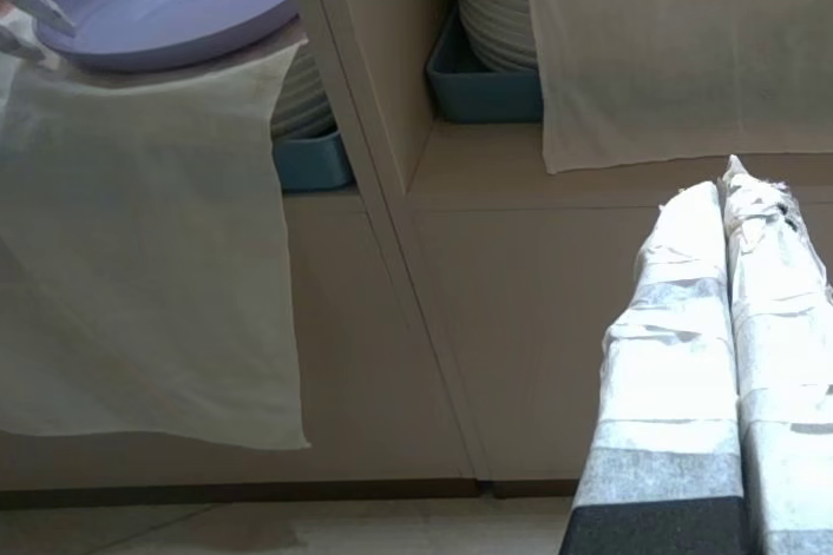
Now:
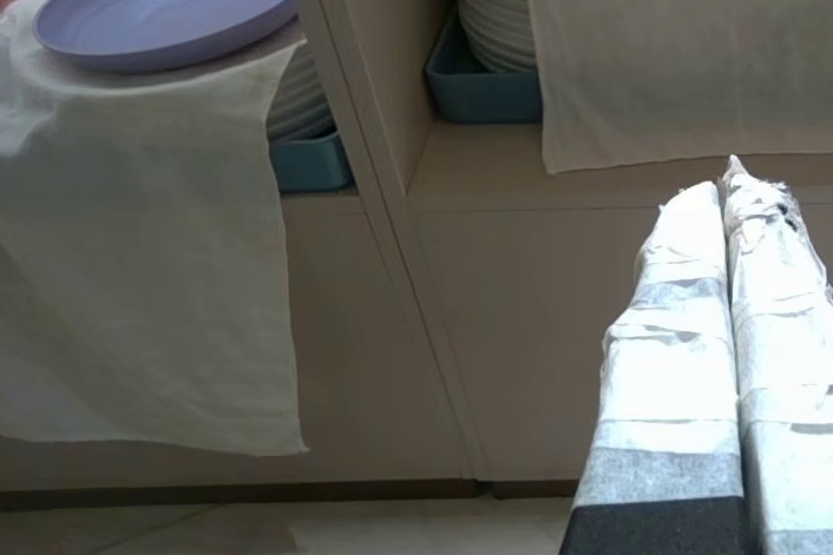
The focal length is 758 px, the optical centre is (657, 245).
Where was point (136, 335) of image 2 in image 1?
[137, 333]
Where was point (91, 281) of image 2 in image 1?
[92, 279]
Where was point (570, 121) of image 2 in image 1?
[571, 121]
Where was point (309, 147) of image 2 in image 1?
[311, 146]
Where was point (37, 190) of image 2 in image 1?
[38, 188]
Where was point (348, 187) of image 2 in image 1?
[349, 186]
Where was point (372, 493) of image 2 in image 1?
[372, 491]
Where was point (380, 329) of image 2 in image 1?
[381, 328]
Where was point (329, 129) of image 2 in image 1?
[330, 128]
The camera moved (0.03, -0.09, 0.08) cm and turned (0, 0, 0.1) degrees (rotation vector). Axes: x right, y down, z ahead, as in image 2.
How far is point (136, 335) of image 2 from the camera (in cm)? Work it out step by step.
In image 1: (137, 333)
Lens distortion: small
Without the rotation = (137, 333) rotated by (0, 0, -0.1) degrees = (137, 334)
Disparity in x = 137 - 136 = 1 px, too small to triangulate
Depth by eye ~ 54.7 cm
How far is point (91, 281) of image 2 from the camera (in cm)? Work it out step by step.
In image 1: (92, 279)
Lens distortion: small
Without the rotation = (92, 279) rotated by (0, 0, -0.1) degrees = (92, 280)
Disparity in x = 92 - 91 = 1 px, too small to triangulate
Depth by eye ~ 52.5 cm
